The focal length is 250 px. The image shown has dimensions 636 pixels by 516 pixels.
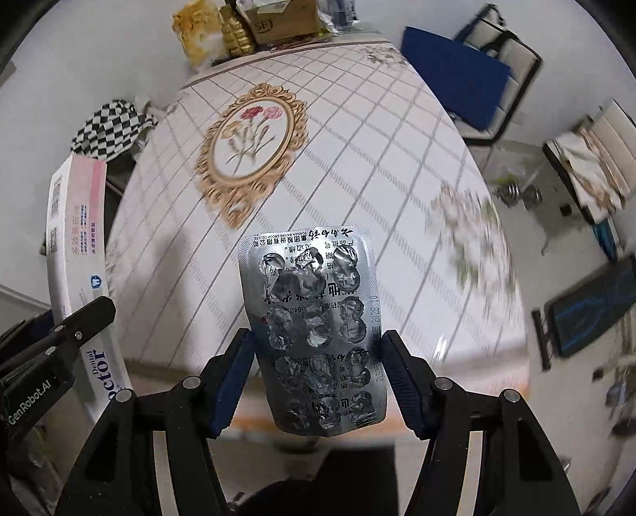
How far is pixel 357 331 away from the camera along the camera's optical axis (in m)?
0.112

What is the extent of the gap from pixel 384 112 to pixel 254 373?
445 mm

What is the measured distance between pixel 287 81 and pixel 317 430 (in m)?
0.619

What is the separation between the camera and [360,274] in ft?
0.384

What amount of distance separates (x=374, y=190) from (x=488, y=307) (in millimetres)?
204

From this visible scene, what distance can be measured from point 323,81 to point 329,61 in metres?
0.130

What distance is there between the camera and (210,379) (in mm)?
71

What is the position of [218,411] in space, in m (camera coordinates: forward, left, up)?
(0.062, 0.031, -0.047)

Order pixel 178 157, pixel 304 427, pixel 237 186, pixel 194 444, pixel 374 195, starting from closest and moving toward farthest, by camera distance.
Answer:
pixel 194 444
pixel 304 427
pixel 374 195
pixel 237 186
pixel 178 157

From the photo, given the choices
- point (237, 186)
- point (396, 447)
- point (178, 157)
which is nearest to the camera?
point (396, 447)

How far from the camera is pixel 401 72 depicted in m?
0.430

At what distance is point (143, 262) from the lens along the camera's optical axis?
0.341m

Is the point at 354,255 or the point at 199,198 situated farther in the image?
the point at 199,198

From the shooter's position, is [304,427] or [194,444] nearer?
[194,444]

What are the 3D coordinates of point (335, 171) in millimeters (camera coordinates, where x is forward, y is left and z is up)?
(334, -24, 120)

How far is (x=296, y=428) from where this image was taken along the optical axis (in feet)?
0.358

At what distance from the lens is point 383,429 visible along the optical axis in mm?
208

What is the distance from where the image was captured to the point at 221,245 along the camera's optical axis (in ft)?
1.053

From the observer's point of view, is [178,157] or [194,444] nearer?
[194,444]

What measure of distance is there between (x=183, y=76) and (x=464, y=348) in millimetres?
1317

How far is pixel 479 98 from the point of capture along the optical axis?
0.617 metres

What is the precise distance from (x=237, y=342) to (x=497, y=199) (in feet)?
4.713

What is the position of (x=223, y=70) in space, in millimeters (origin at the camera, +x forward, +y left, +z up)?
(578, 293, 596)
